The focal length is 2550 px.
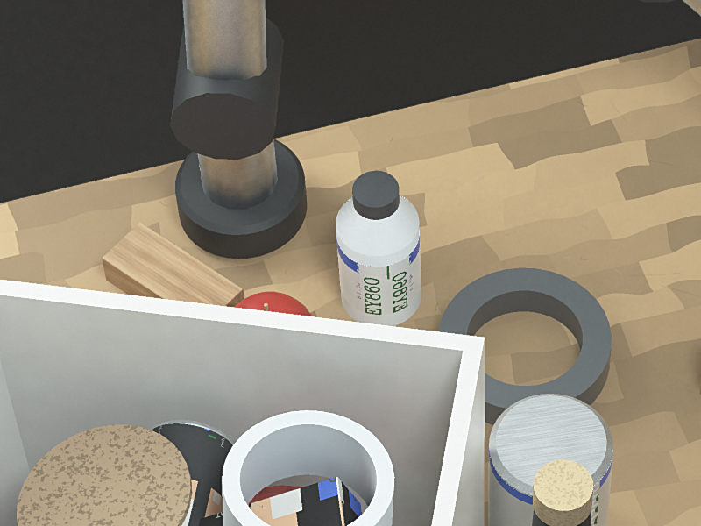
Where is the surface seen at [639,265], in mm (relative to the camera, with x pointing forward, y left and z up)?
(1727, -196, -1)

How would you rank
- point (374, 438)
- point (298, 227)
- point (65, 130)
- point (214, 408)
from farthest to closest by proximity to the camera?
1. point (65, 130)
2. point (298, 227)
3. point (214, 408)
4. point (374, 438)

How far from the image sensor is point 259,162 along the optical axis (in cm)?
169.5

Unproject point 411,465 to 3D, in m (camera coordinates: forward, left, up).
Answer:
(1.532, -0.037, -0.122)

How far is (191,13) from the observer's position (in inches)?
62.17

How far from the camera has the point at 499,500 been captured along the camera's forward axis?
1.531 m

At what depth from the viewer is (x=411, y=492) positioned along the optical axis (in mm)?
1557

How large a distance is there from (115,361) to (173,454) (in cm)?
6.9

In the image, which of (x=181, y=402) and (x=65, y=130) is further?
(x=65, y=130)

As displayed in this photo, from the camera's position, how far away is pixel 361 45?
112.27 inches

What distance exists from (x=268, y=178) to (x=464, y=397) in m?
0.358

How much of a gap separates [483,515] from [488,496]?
0.048m

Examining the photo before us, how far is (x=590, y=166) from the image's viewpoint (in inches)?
70.06

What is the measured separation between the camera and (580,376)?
1646 mm

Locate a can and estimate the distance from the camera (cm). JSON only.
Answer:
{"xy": [541, 443], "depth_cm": 151.6}

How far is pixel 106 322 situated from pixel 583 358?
1.145 ft

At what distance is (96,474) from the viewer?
147.2cm

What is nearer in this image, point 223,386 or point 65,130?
point 223,386
